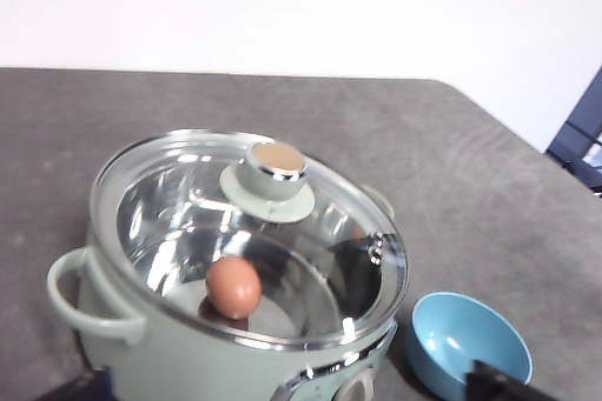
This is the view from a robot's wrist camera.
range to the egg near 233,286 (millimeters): 423
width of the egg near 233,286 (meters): 0.044
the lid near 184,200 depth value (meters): 0.453
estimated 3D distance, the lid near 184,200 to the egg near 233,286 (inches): 3.5
